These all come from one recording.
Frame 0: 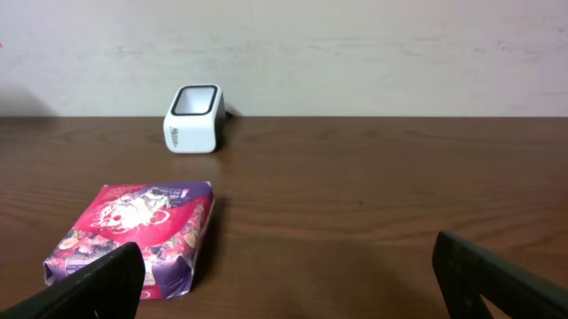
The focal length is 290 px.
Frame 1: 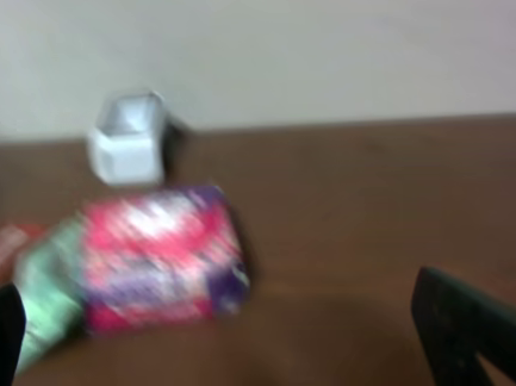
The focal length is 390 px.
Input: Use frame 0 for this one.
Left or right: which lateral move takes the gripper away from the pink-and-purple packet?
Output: right
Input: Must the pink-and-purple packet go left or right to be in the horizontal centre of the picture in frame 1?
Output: right
